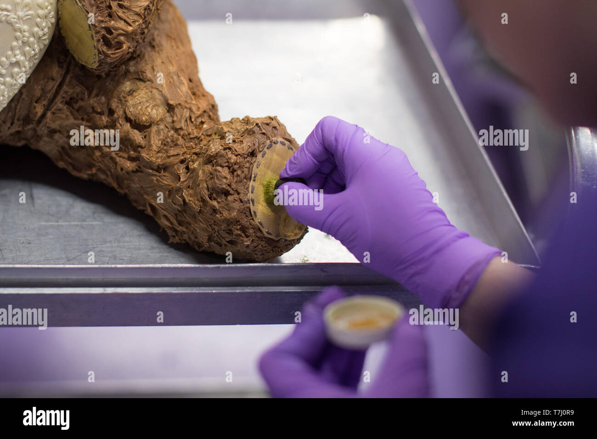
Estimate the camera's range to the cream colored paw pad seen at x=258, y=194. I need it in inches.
Approximately 20.5 inches.
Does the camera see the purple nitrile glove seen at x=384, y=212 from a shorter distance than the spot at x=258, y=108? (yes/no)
Yes.
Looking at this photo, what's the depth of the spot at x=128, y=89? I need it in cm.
Approximately 57.2 centimeters.
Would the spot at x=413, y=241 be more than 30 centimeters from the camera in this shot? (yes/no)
Yes.
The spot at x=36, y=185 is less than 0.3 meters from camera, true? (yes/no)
No.
